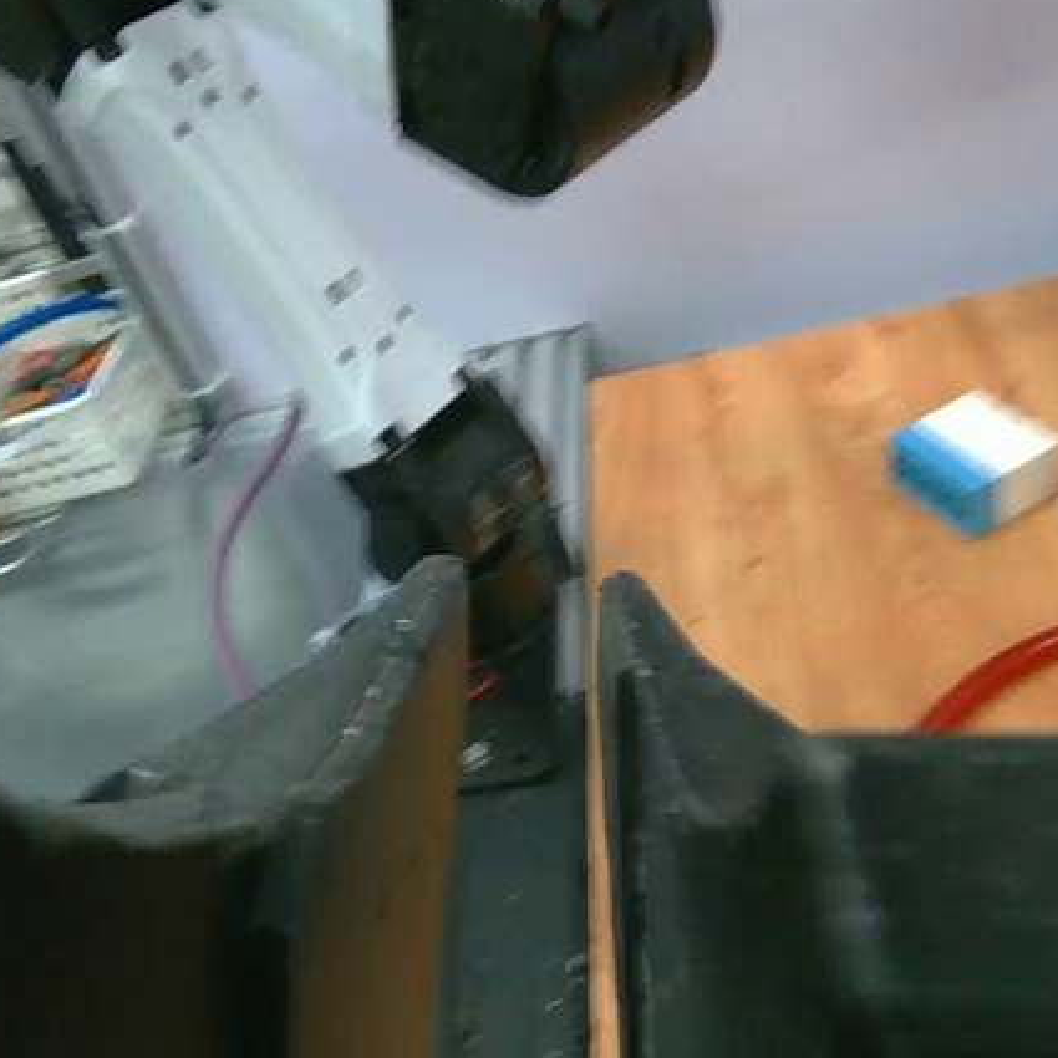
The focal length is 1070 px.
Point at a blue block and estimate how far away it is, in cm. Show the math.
Location: (944, 479)
Edge pixels: (892, 439), (995, 517)
Span in pixels = √((995 − 892)² + (517 − 439)²) = 129 px
Actual span ≈ 6.5 cm
Distance = focal length × actual span / span in pixels = 1070 × 6.5 / 129 = 53.9 cm
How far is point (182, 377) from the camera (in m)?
0.81
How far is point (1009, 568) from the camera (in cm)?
51.5
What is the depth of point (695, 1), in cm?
28.3
